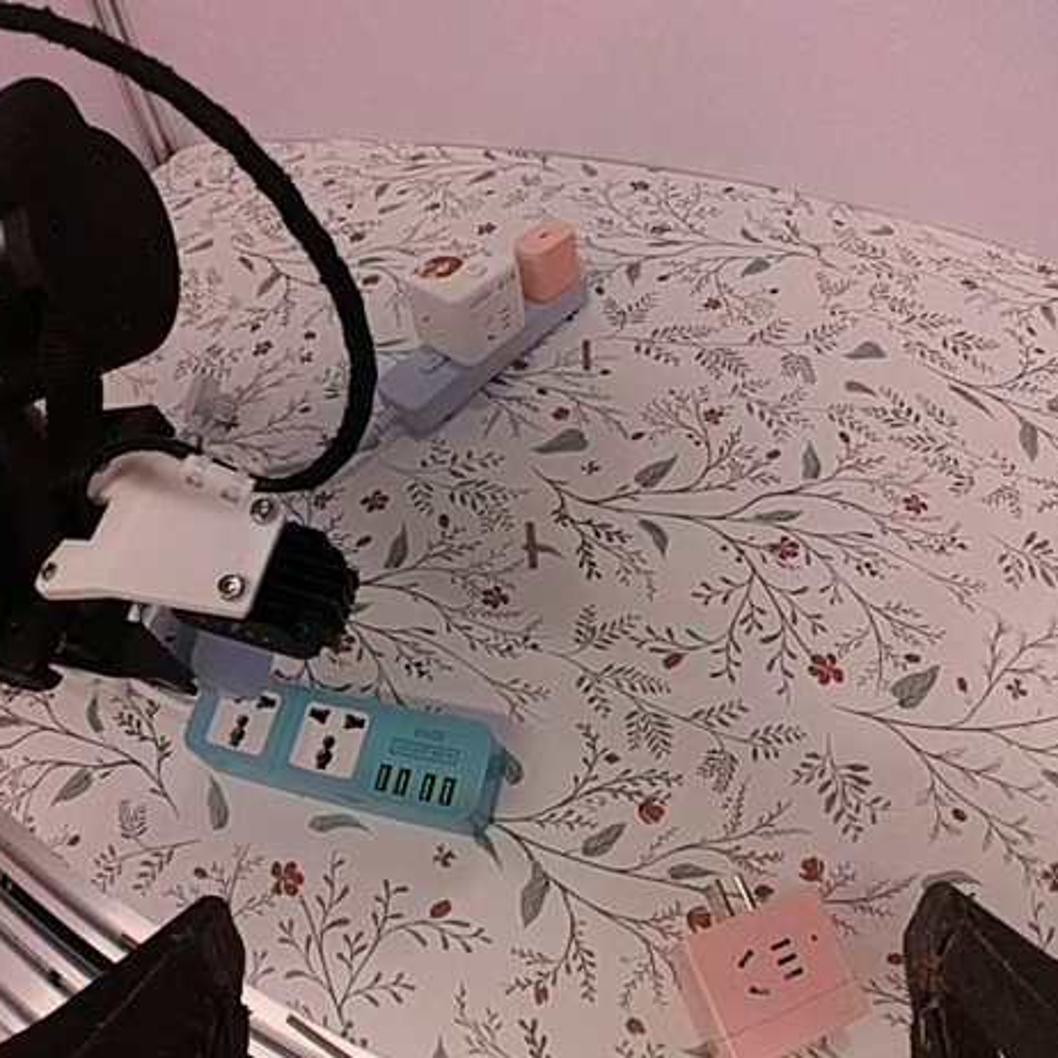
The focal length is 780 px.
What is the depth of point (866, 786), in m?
0.347
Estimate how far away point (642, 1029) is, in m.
0.294
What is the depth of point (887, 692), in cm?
37.3
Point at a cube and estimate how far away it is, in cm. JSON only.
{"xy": [466, 303], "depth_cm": 44.4}
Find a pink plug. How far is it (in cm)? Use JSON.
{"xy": [768, 983], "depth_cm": 25.1}
